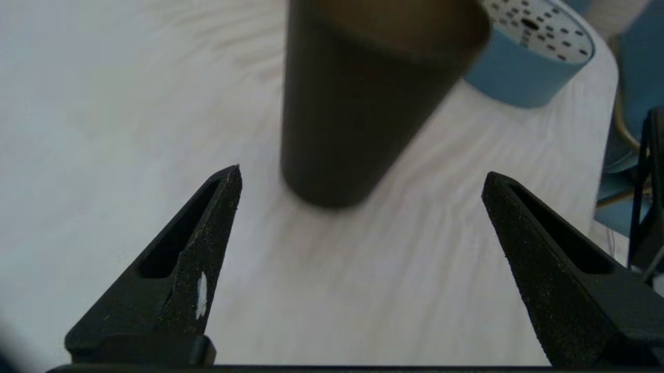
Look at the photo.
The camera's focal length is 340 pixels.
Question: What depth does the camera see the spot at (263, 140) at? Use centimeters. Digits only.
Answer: 23.5

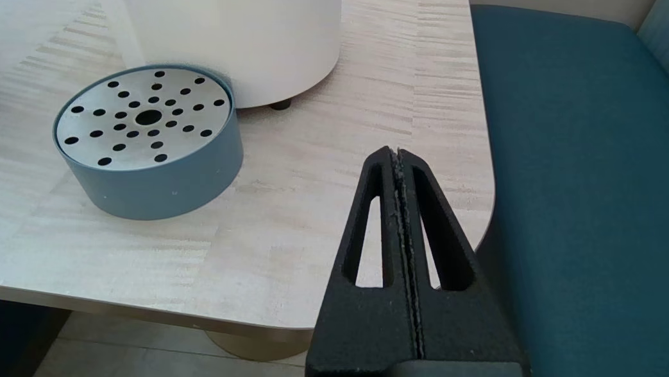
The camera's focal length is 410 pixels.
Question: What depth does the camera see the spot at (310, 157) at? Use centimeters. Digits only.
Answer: 34.0

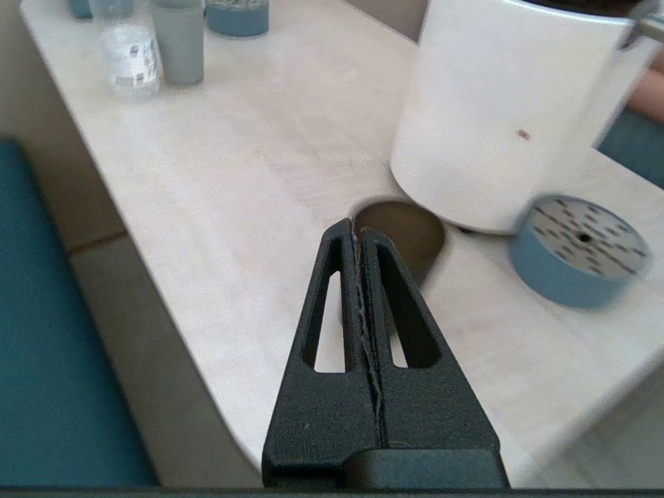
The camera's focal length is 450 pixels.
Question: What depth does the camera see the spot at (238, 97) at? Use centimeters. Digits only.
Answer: 73.1

